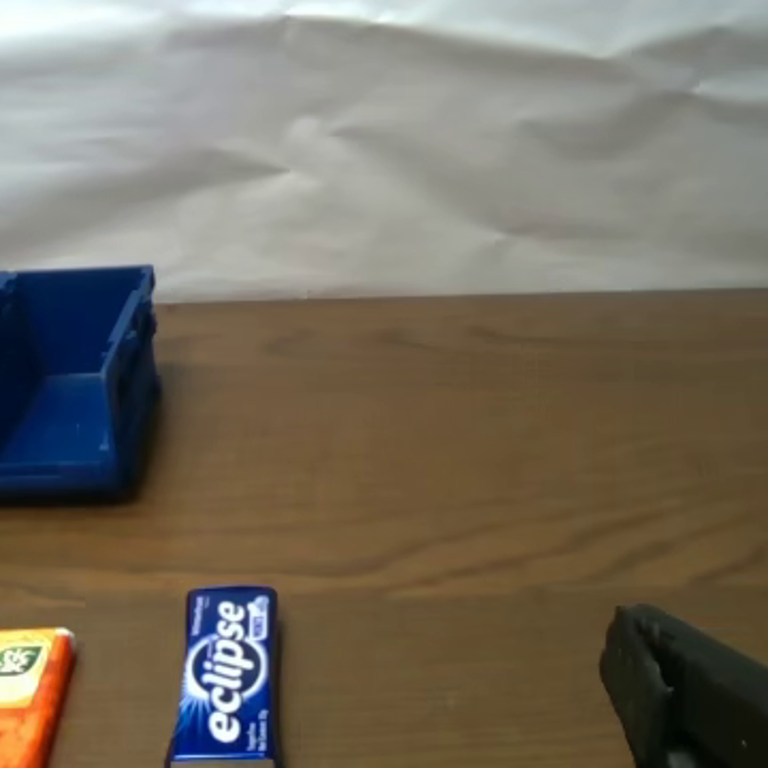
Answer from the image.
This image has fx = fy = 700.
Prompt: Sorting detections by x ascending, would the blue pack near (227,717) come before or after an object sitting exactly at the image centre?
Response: Before

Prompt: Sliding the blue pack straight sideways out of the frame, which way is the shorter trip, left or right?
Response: Left

